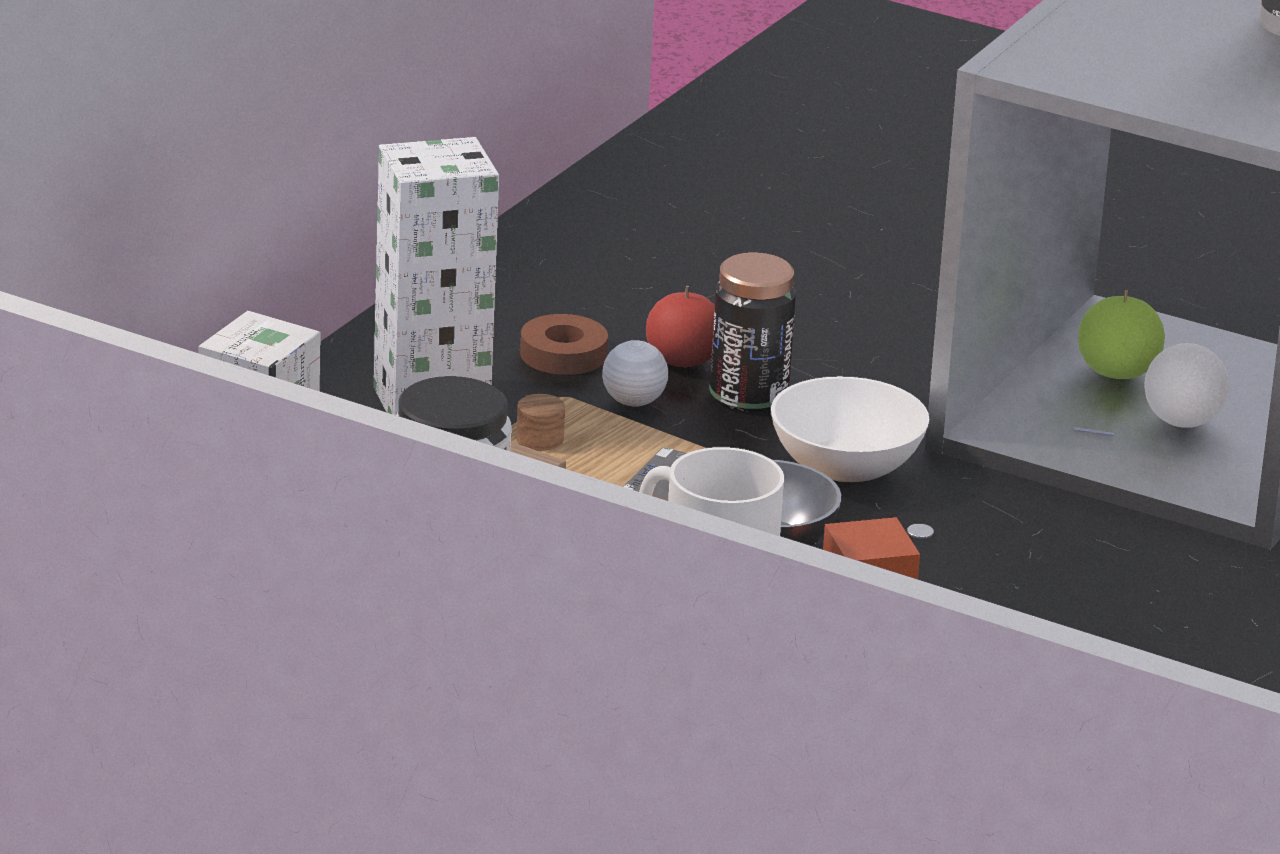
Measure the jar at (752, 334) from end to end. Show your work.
True size ≈ 12.6 cm
Endpoints: (748, 411), (757, 253)
Size in the image = sqrt((757 - 748)^2 + (411 - 253)^2) = 158 px
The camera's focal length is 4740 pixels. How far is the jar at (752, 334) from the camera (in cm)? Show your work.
Depth = focal length * true size / size in the image = 4740 * 12.6 / 158 = 378.0 cm
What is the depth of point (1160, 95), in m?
3.57
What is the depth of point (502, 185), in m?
4.50
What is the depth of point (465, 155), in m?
3.68
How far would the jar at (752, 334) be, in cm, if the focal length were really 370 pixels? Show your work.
Depth = focal length * true size / size in the image = 370 * 12.6 / 158 = 29.5 cm
